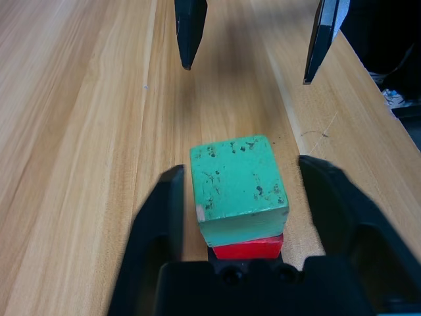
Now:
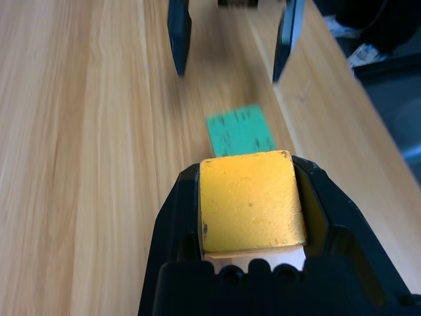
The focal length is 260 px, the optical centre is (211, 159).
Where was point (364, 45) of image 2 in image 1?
[387, 90]
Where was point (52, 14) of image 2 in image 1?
[60, 30]
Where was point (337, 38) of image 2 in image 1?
hidden
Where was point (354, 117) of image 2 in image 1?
[393, 163]
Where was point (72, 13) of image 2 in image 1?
[79, 30]
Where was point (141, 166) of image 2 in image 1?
[117, 201]
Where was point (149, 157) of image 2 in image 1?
[128, 191]
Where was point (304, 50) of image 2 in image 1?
[329, 79]
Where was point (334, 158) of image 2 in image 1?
hidden
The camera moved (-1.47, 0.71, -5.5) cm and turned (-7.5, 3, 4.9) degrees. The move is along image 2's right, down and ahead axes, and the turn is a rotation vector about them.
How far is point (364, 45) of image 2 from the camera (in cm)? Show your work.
Match in image 1: (387, 90)
Lens distortion: small
With the camera's turn undone = (387, 90) rotated by (7.5, -3, -4.9) degrees = (368, 40)
Disparity in y = 40 - 45 = -5 px, too small to triangulate
Depth ≈ 116.4 cm
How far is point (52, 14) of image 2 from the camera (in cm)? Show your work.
Match in image 1: (60, 30)
Lens distortion: small
With the camera's turn undone = (60, 30) rotated by (7.5, -3, -4.9) degrees = (15, -5)
Disparity in x = 15 - 52 = -37 px
Pixels from centre = 15 - 211 = -196 px
Depth = (focal length · move right - pixels from centre · move ahead) / disparity = (260 · (-1.47) - (-196) · (-5.5)) / (-37) = (-382.2 - 1078) / (-37) = -1460.2 / (-37) = 39.5 cm
